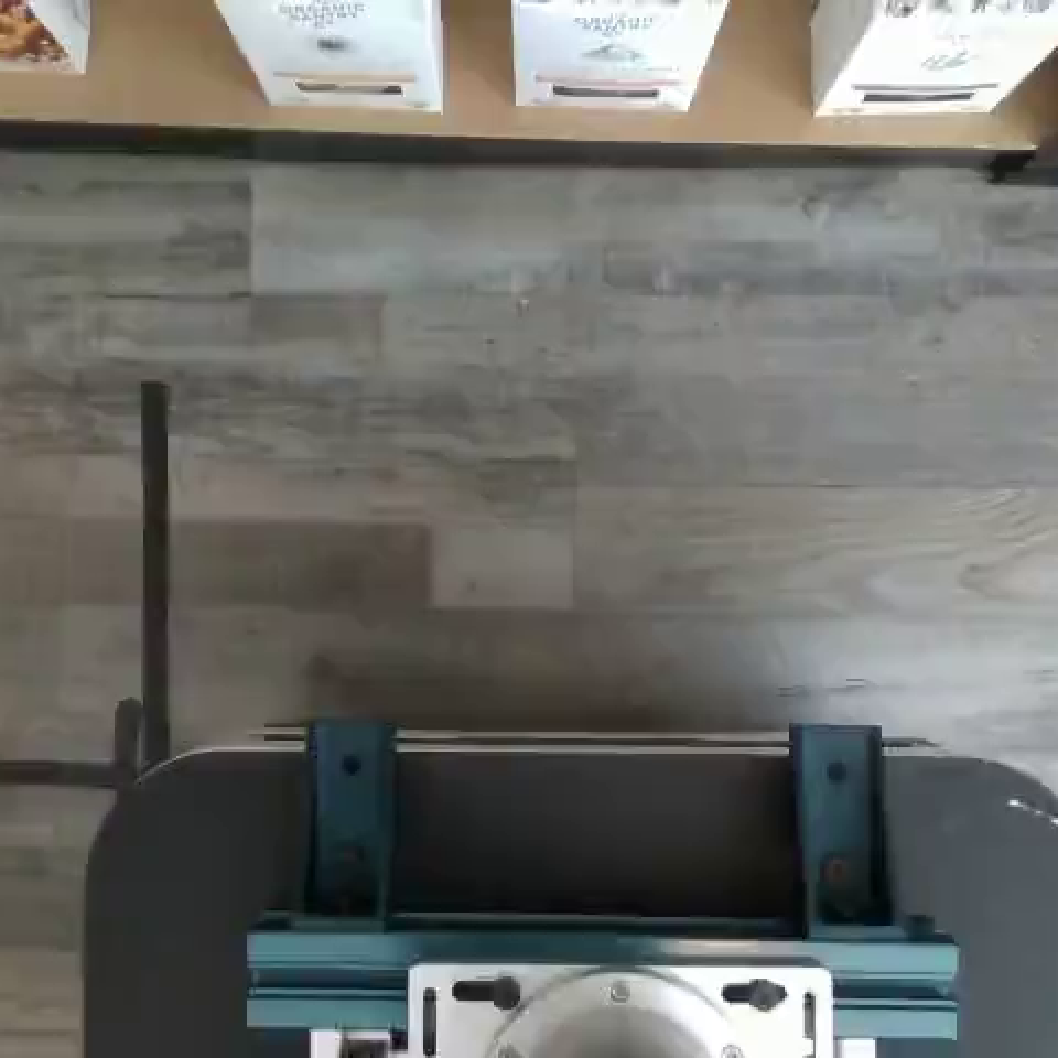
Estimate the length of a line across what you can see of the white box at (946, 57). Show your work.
Physical size: about 14.6 cm
Edges: (812, 57), (1045, 57)
Size in the image = 1045 - 812 = 233 px
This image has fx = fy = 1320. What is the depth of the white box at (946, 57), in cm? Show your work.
Distance = focal length * physical size / size in the image = 1320 * 14.6 / 233 = 82.7 cm
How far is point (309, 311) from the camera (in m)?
0.999
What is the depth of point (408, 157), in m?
0.992
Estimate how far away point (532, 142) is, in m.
0.946
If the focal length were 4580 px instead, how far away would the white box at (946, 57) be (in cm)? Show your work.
Distance = focal length * physical size / size in the image = 4580 * 14.6 / 233 = 287.0 cm
